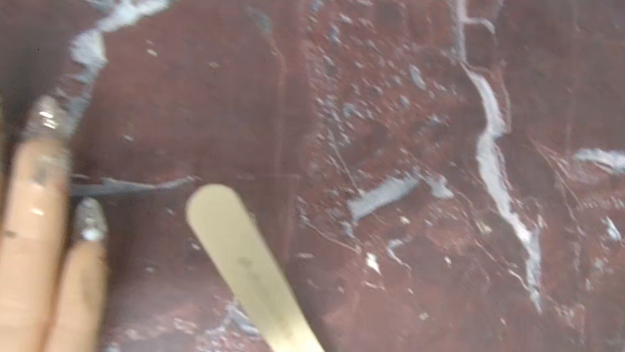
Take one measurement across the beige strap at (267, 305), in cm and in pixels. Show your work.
Real size ≈ 1.9 cm
Endpoints: (248, 317), (291, 290)
Apparent size = sqrt((291 - 248)^2 + (317 - 290)^2) = 51 px
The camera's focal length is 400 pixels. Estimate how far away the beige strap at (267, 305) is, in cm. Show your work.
Depth = focal length * real size / apparent size = 400 * 1.9 / 51 = 14.9 cm
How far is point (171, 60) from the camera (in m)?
0.144
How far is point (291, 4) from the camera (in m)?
0.157
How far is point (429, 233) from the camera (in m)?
0.179
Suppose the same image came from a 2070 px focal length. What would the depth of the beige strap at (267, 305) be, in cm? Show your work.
Depth = focal length * real size / apparent size = 2070 * 1.9 / 51 = 77.1 cm
